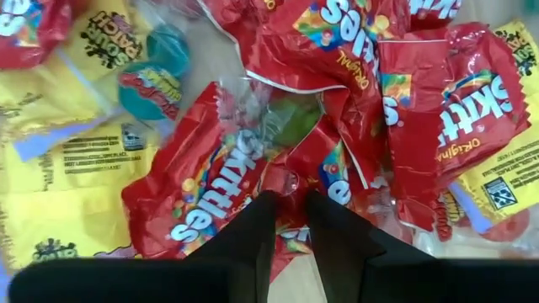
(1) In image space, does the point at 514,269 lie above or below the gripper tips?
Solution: below
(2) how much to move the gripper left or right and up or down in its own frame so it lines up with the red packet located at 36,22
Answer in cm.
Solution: left: 9.8 / up: 6.7
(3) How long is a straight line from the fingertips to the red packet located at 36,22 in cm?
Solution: 12.0
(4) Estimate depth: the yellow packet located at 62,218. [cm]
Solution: 11.6
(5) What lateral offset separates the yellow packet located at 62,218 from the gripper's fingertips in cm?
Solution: left: 10.0
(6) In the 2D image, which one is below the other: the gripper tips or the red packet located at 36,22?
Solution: the gripper tips
